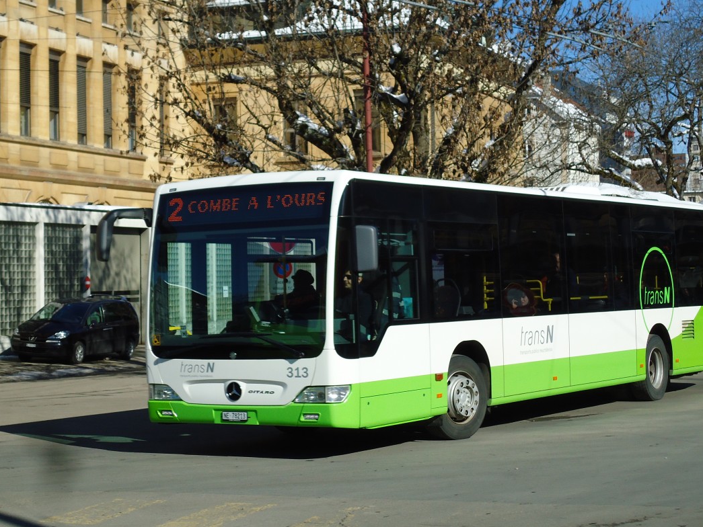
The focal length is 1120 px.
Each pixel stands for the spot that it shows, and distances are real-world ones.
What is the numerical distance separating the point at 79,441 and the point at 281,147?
453 inches

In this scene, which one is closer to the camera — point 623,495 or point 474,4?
point 623,495

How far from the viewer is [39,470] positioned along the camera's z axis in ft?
35.3

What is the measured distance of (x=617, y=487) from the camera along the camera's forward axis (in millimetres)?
9168

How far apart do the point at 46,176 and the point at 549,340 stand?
2964cm

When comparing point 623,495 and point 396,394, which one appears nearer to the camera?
point 623,495

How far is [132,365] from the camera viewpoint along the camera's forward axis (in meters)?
31.5

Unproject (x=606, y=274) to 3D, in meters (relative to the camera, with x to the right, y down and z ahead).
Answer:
(3.43, 0.15, 15.17)

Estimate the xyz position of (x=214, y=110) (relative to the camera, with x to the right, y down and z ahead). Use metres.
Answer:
(-3.17, -3.54, 25.90)

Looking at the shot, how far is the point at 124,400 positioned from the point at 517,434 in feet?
27.7

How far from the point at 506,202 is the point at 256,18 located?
12295 millimetres

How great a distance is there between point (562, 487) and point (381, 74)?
16332 mm

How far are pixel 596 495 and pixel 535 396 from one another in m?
4.76

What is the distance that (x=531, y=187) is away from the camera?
14.1 m

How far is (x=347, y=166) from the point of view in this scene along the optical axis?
2398 cm

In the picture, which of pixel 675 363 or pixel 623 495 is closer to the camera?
pixel 623 495

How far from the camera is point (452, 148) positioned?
23715mm

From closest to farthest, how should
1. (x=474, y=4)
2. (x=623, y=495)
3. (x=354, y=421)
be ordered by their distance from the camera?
(x=623, y=495) < (x=354, y=421) < (x=474, y=4)

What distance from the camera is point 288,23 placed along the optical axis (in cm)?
2370

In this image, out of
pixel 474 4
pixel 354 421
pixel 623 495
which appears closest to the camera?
pixel 623 495

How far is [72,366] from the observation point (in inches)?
1178

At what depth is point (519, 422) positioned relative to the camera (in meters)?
14.3

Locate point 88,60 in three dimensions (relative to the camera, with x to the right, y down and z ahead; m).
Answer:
(-10.06, -7.78, 42.76)
